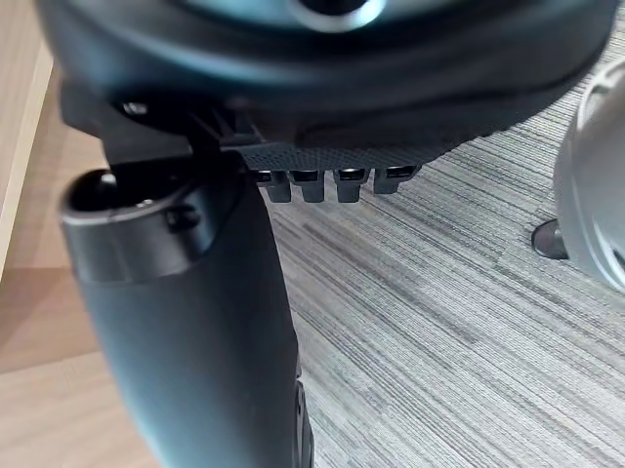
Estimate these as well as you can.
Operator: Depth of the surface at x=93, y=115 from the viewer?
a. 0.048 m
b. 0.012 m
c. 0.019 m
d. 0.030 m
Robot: a
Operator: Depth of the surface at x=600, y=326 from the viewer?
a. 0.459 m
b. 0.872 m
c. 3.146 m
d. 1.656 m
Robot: a
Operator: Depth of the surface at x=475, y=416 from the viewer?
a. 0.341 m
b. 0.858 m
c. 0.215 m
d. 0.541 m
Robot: d
